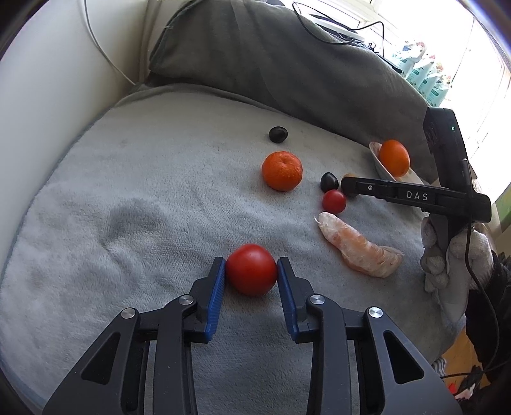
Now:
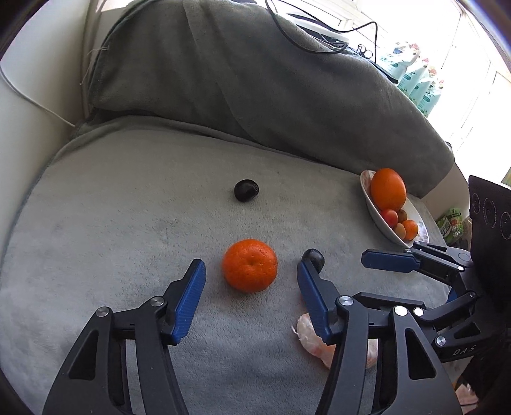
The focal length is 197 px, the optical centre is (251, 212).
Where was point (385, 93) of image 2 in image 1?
[388, 77]
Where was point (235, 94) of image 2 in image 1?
[269, 71]
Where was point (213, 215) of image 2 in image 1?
[253, 144]
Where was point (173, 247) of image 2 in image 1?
[223, 156]
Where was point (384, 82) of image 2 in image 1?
[386, 69]
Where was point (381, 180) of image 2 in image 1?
[388, 147]
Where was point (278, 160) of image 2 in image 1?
[301, 125]
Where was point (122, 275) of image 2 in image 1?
[181, 167]
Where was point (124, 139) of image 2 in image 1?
[177, 97]
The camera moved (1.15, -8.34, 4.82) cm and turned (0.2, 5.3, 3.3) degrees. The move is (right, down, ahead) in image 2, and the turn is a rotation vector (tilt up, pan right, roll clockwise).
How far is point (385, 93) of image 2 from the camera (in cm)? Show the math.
In image 1: (388, 77)
Lens distortion: too large to triangulate
Estimated depth ~ 20.8 cm
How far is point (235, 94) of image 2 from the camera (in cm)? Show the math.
In image 1: (269, 71)
Lens distortion: too large to triangulate
Estimated depth ~ 21.7 cm
